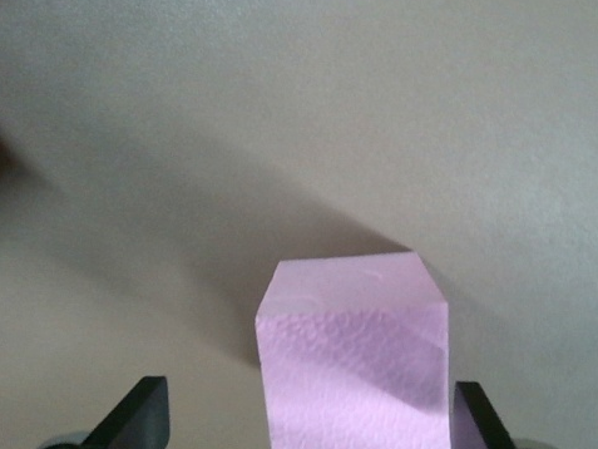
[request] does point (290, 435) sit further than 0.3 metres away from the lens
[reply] no
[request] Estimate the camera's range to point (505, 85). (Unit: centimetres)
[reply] around 18.9 centimetres
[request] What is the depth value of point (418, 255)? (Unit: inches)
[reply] around 8.0 inches
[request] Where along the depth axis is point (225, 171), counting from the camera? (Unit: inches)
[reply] around 8.2 inches
